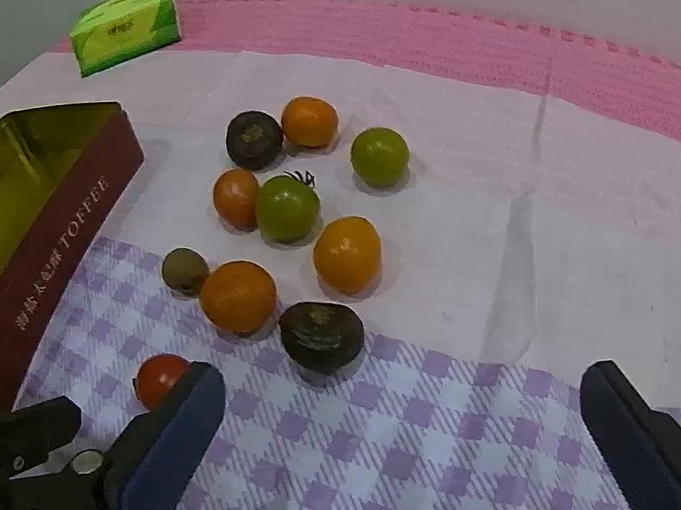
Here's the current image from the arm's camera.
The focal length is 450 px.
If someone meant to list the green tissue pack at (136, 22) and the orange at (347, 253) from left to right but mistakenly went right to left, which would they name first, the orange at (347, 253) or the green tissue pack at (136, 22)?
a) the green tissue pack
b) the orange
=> b
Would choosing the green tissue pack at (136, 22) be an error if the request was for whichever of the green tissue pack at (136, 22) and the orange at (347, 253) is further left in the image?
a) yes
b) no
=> b
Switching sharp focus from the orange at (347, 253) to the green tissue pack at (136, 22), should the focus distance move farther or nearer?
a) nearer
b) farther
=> b
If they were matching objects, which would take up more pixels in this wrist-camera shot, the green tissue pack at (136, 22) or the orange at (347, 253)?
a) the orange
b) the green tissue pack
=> a
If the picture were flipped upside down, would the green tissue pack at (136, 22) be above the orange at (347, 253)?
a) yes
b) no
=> b
